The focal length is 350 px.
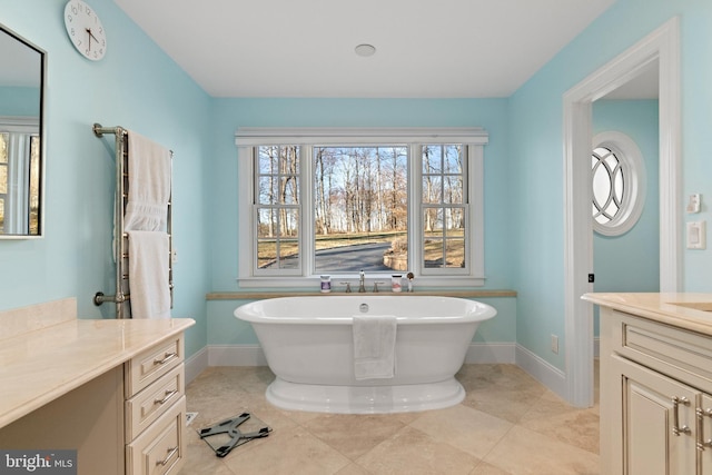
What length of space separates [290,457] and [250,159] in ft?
8.10

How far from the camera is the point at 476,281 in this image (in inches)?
130

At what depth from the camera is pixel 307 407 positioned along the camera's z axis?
234cm

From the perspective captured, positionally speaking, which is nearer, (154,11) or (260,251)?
(154,11)

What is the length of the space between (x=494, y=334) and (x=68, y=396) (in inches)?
120

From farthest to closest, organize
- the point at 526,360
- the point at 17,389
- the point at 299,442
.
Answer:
the point at 526,360 > the point at 299,442 > the point at 17,389

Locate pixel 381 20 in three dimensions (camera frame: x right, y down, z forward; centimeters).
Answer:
(15, -132, 214)

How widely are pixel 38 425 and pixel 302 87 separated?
275cm

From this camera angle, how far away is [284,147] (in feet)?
11.1

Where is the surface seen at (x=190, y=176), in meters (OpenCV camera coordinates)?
(-1.36, -0.50, 2.88)

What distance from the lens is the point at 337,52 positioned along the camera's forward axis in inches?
98.3

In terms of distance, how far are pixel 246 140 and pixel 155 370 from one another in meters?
2.33

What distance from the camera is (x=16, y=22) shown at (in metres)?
1.41

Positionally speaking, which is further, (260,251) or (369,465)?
(260,251)

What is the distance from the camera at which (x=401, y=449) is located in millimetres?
1898

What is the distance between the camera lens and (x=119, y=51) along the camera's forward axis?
2.02 metres

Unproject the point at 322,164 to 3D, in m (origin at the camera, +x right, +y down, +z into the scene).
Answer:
(-0.33, -0.72, 3.44)

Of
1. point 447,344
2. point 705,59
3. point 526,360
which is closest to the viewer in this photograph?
point 705,59

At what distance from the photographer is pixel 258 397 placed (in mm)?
2527

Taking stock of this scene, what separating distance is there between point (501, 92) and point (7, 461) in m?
3.80

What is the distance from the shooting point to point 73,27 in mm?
1674

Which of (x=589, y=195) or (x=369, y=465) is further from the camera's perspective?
(x=589, y=195)

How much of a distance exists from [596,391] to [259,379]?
259 centimetres
